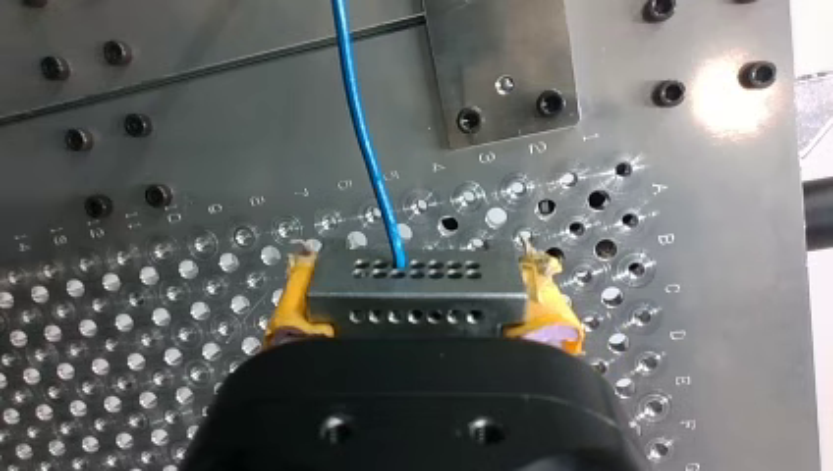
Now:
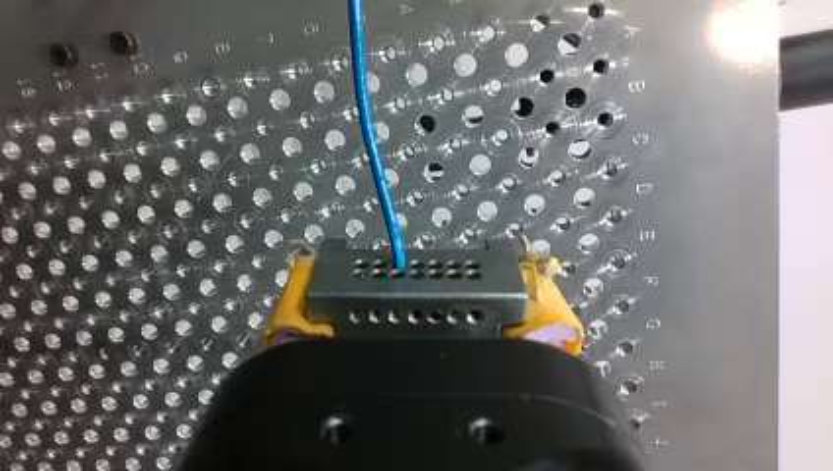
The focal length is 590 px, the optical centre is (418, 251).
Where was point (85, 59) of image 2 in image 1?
[119, 210]
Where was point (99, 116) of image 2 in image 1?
[130, 262]
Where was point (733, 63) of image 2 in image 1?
[763, 220]
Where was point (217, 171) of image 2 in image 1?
[247, 315]
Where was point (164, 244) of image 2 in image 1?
[188, 386]
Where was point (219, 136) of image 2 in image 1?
[251, 282]
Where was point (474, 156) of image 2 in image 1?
hidden
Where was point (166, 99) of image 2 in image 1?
[198, 247]
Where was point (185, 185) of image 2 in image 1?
[215, 329]
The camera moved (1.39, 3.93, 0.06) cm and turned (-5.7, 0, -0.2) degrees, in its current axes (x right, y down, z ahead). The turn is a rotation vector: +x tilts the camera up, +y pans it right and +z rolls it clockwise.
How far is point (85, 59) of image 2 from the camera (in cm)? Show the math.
Same point in image 1: (119, 210)
Lens distortion: small
Corrected for the turn = (119, 210) rotated by (5.7, 0, 0.2) degrees = (116, 149)
Disparity in y = 149 - 59 = 90 px
Pixels from centre = 149 - 251 = -102 px
Depth = (focal length · move down - pixels from centre · move ahead) / disparity = (590 · 3.93 - (-102) · 0.06) / 90 = (2318.7 - (-6.12)) / 90 = 2324.82 / 90 = 25.8 cm
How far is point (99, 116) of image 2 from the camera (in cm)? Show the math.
Same point in image 1: (130, 262)
Lens distortion: small
Corrected for the turn = (130, 262) rotated by (5.7, 0, 0.2) degrees = (129, 202)
Disparity in y = 202 - 116 = 86 px
Pixels from centre = 202 - 251 = -49 px
Depth = (focal length · move down - pixels from centre · move ahead) / disparity = (590 · 3.93 - (-49) · 0.06) / 86 = (2318.7 - (-2.94)) / 86 = 2321.64 / 86 = 27.0 cm
